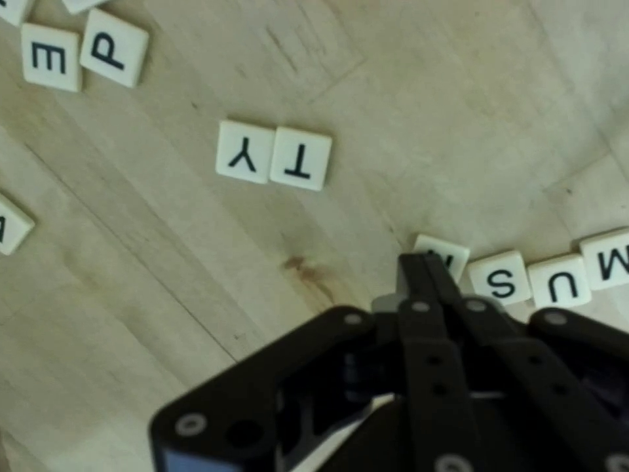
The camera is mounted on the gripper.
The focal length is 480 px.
i need the depth for the spot at pixel (492, 452)
(in cm) Tell me briefly.
Answer: The spot at pixel (492, 452) sits about 8.1 centimeters away.
Taking depth into account, what's the distance between the spot at pixel (103, 130) and the spot at pixel (204, 116)? (in cm) Tell me briefly.
Answer: roughly 3.7 centimeters
I need to know which of the spot at pixel (312, 136) and the spot at pixel (130, 285) is farther from the camera. Tell me briefly.
Answer: It would be the spot at pixel (130, 285).
Find the distance between the spot at pixel (204, 116) and the camera. (in cm) Tell me briefly.
Answer: That's 16.3 centimeters.
From the camera, how far is the spot at pixel (103, 130)? (in cm) Tell me briefly.
Answer: About 17.0 centimeters from the camera.
Distance of the spot at pixel (29, 117) from the lens? (in cm) Tell me briefly.
Answer: Depth: 17.2 centimeters.
